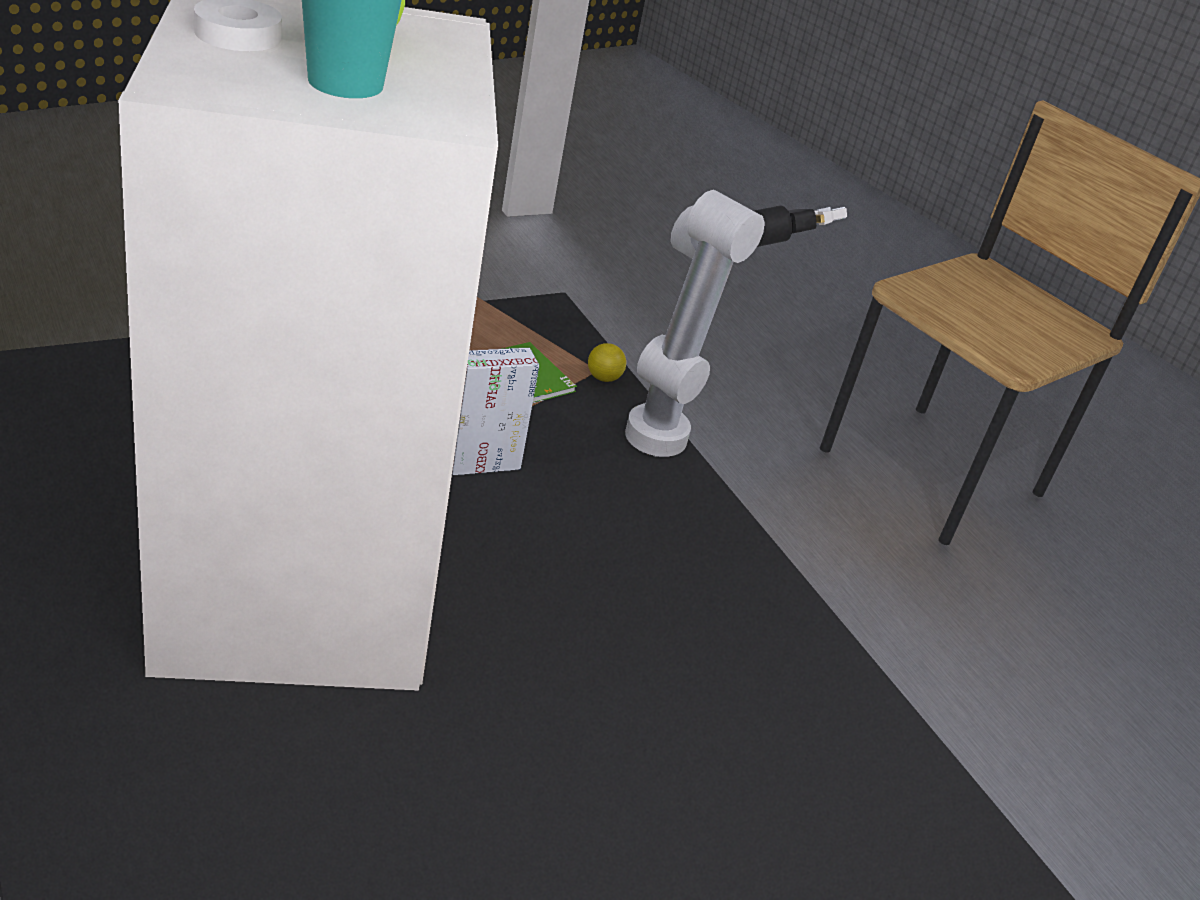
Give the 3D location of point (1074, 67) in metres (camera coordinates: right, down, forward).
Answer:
(1.413, -1.139, 3.807)

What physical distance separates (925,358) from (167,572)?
2.731 m

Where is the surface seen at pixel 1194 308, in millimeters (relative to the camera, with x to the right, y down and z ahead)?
(1731, -412, 3723)

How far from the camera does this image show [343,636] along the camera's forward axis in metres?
1.299

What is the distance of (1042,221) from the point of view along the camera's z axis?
2.938m

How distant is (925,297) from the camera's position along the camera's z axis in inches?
112.65

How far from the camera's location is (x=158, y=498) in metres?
1.170

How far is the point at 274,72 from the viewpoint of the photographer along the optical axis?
103.3 cm

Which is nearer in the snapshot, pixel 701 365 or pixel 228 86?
pixel 228 86

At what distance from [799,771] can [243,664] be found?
59.4 cm

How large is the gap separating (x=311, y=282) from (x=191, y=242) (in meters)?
0.098

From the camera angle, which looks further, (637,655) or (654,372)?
(654,372)

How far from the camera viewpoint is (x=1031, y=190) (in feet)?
9.641

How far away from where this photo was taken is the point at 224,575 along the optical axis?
1.234 meters

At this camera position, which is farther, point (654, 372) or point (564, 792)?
point (654, 372)

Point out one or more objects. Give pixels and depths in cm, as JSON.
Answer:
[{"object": "box", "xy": [495, 410], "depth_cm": 161.3}, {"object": "ball", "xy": [607, 362], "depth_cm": 185.4}]

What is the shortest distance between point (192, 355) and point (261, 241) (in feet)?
0.420

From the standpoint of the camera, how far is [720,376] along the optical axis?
331.4cm
